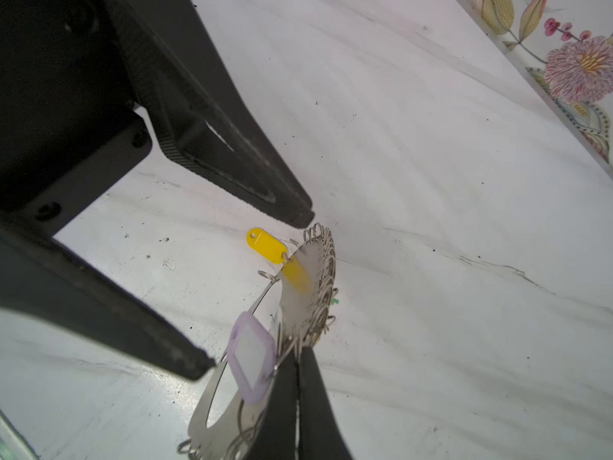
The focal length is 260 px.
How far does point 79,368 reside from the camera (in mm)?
237

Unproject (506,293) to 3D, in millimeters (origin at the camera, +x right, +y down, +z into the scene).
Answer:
(249, 73, 336)

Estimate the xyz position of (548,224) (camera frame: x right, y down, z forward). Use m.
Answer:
(0.325, -0.009, 0.361)

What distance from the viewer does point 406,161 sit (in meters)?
0.330

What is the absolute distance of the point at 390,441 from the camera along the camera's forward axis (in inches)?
11.31

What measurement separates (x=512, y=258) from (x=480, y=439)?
0.661 ft

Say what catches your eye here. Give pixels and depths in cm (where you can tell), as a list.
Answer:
- small wire rings (329, 255)
- yellow tag (266, 246): 28.2 cm
- keyring (308, 286)

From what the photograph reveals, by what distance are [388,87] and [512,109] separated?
0.191 m

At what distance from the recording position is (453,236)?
1.084 feet

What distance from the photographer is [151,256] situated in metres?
0.259

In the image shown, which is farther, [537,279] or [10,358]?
[537,279]

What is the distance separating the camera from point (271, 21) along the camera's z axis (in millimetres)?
315

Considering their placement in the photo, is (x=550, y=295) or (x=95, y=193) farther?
(x=550, y=295)

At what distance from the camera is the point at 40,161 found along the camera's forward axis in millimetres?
78

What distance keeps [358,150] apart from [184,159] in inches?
9.91

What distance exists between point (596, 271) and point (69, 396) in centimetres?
62.8

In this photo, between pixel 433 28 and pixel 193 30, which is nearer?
pixel 193 30

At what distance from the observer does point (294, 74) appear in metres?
0.313
